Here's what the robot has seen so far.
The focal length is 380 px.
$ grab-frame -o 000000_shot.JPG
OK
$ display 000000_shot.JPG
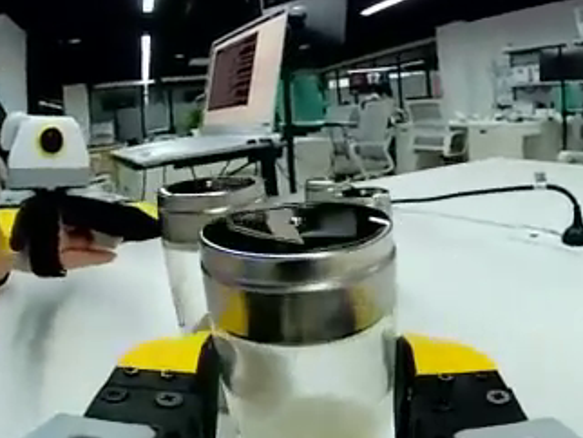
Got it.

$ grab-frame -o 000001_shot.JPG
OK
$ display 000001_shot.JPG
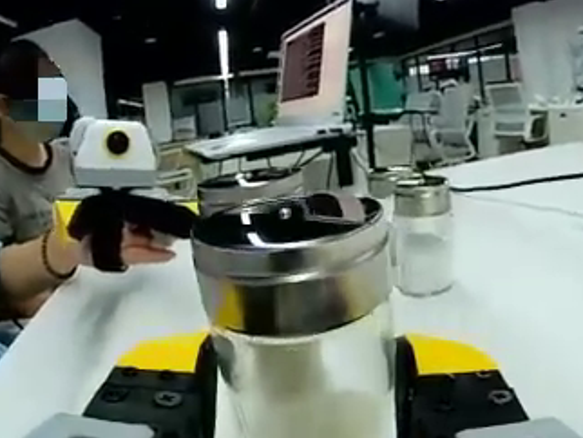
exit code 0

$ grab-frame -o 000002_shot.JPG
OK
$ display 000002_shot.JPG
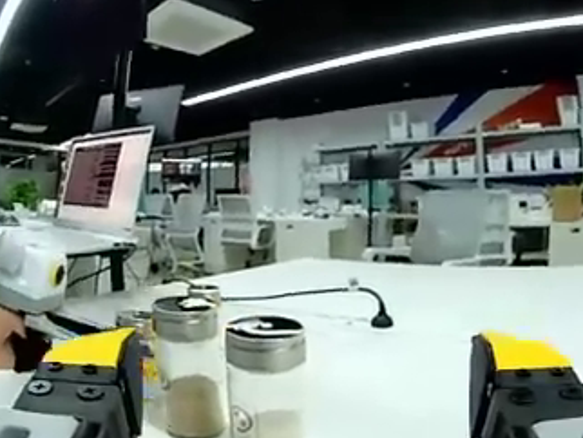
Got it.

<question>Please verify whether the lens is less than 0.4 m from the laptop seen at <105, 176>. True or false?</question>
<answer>False</answer>
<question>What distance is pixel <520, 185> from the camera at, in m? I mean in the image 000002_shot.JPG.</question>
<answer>Approx. 4.31 m</answer>
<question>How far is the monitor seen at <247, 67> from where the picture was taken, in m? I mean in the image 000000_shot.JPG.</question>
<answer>Approx. 0.74 m</answer>
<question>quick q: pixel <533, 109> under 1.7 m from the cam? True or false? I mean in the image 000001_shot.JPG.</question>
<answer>False</answer>
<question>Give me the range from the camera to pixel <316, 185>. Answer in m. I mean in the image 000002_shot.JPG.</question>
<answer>Approx. 5.44 m</answer>
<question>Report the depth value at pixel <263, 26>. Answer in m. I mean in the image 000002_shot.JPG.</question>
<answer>Approx. 3.33 m</answer>
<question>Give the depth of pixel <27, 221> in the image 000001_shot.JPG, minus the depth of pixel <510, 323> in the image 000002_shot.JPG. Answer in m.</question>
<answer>0.17 m</answer>
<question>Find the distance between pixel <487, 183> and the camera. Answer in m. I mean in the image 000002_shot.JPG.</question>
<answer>Approx. 4.59 m</answer>
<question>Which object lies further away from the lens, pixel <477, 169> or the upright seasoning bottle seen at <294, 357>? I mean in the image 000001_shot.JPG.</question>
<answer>Pixel <477, 169></answer>
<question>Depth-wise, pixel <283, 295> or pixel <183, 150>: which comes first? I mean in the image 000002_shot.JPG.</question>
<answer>Pixel <283, 295></answer>
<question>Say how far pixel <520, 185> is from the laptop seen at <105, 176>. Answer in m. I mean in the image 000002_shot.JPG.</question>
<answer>Approx. 4.87 m</answer>
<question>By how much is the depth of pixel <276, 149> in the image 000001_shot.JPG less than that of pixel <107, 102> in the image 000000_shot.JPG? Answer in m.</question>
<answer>4.27 m</answer>
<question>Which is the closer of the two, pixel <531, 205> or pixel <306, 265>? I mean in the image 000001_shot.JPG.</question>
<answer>Pixel <306, 265></answer>
